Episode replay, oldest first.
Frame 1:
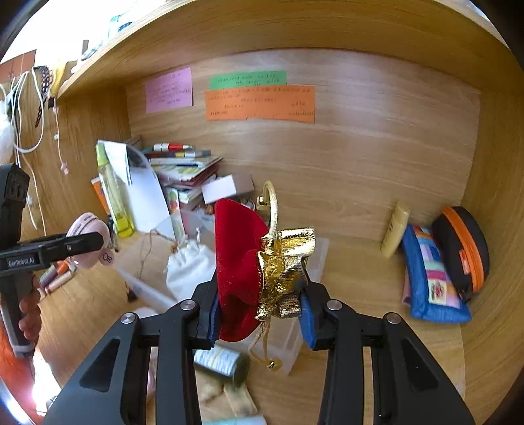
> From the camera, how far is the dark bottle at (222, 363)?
0.154 m
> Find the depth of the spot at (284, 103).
0.298 m
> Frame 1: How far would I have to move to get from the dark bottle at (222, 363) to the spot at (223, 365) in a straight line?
0.002 m
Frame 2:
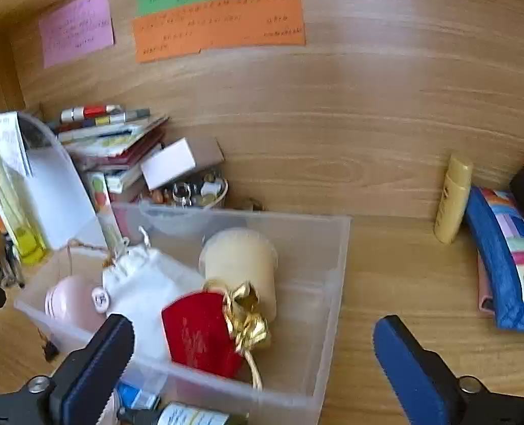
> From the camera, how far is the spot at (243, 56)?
0.321 m
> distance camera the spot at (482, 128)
0.286 m
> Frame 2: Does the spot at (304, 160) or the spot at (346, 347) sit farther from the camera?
The spot at (304, 160)
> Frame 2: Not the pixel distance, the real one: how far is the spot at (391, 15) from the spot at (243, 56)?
0.168 m
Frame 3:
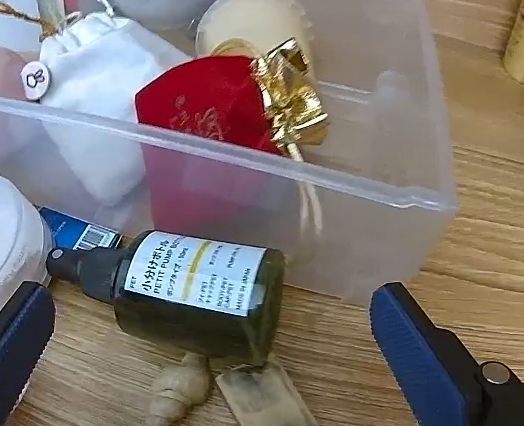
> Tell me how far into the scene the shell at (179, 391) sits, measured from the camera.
0.131 m
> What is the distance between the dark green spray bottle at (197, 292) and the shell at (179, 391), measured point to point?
0.040 m
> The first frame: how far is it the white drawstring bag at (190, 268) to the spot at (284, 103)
0.297 m
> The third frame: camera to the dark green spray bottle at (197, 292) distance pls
0.123 m
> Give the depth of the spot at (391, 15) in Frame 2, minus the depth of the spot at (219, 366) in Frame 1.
0.104 m
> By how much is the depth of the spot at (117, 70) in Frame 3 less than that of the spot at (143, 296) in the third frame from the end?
0.042 m
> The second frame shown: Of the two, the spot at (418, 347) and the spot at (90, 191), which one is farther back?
The spot at (90, 191)
